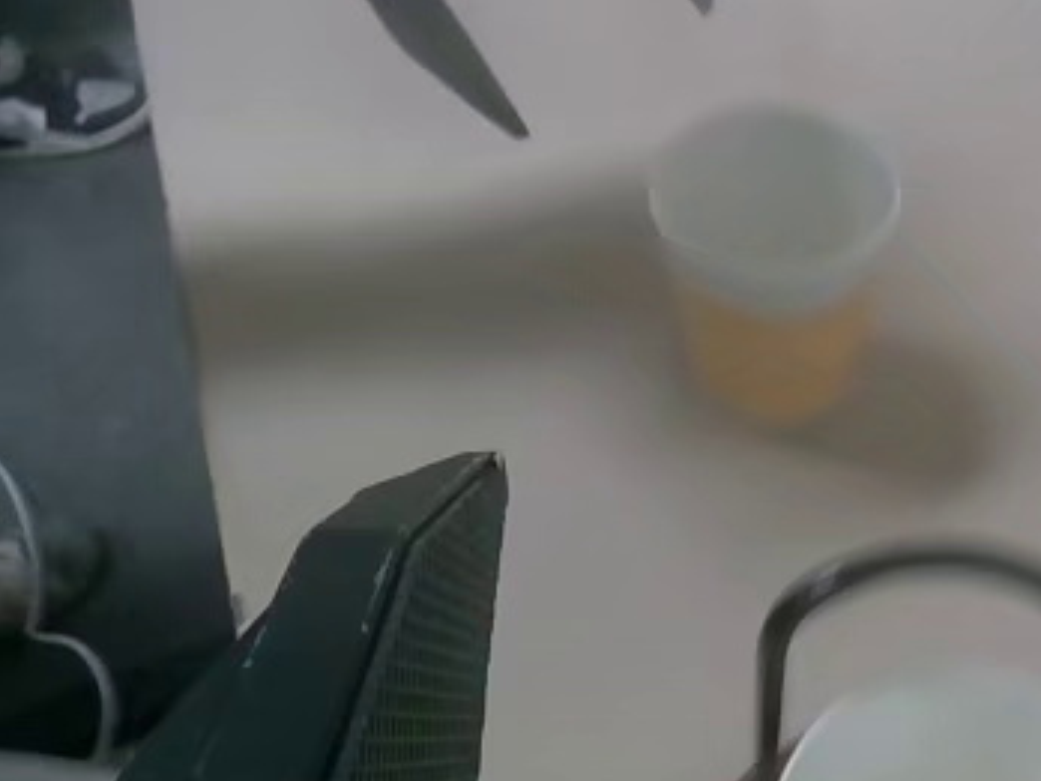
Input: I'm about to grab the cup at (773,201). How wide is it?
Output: Best guess: 2.5 inches.
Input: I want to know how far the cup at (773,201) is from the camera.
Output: I'd say 14.1 inches.
